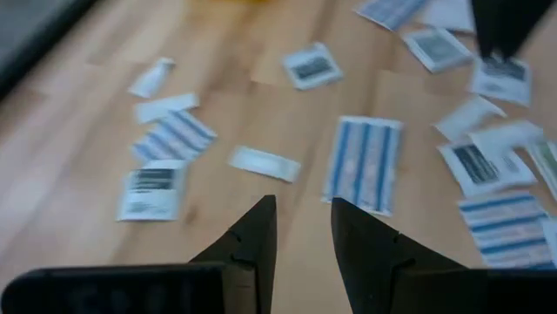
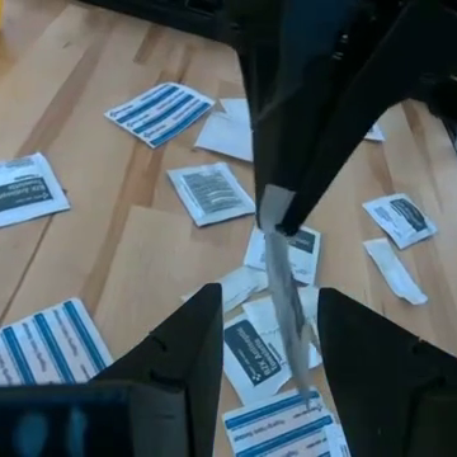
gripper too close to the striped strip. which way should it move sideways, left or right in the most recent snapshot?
Right

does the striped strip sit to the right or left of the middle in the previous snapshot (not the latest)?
Right

